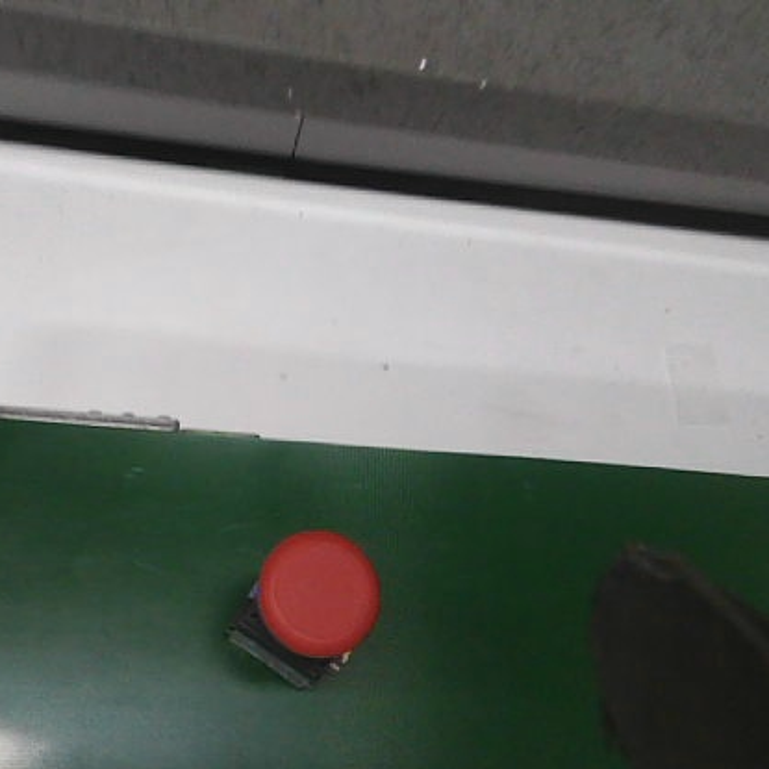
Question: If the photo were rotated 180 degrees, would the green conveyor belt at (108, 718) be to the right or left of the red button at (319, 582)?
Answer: right

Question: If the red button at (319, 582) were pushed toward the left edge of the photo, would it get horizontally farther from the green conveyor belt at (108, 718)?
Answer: no

